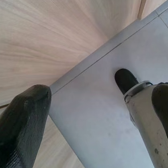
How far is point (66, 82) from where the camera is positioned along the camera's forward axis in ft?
2.209

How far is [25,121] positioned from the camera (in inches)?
2.50

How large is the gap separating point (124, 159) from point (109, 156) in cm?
6.1

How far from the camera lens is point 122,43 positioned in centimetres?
60.5

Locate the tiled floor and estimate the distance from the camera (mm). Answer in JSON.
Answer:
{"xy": [94, 132], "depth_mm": 675}

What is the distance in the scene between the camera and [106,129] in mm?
664

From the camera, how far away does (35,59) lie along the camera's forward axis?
0.322 m

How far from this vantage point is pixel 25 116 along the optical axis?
0.065 m

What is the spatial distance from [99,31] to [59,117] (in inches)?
16.72

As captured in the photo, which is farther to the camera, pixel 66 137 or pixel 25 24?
pixel 66 137

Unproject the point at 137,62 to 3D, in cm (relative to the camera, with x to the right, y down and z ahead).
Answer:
(20.2, -8.1, 60.0)

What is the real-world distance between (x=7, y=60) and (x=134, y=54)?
465 mm

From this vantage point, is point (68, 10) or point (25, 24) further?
point (68, 10)

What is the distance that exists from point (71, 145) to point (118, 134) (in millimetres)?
207

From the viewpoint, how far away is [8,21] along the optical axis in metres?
0.182

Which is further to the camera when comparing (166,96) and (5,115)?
(166,96)

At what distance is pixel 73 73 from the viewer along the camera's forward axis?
0.662 meters

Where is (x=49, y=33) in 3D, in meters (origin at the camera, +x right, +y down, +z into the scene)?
(-0.056, -0.081, 0.259)
